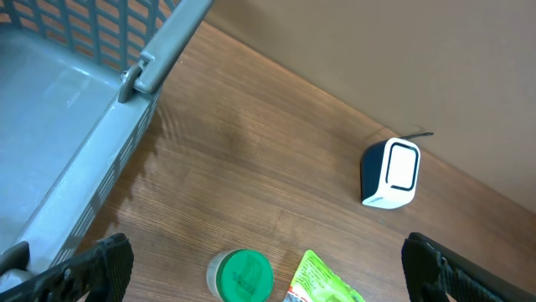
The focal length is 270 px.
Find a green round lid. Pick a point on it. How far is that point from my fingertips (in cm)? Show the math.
Where the fingertips would meet: pixel (265, 248), depth ≈ 9.5 cm
Green round lid: pixel (244, 275), depth ≈ 32.0 cm
Forward = object depth - fingertip depth = 32.0 - 9.5 = 22.5 cm
Right of the fingertips ≈ -2.7 cm
Down from the fingertips ≈ 11.2 cm
Total distance = √(forward² + right² + down²) = √(22.5² + (-2.7)² + 11.2²) = 25.3 cm
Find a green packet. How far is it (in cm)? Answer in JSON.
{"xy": [316, 285], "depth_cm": 41.4}
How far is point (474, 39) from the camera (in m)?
0.397
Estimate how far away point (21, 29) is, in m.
0.353
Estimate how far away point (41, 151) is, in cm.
33.3
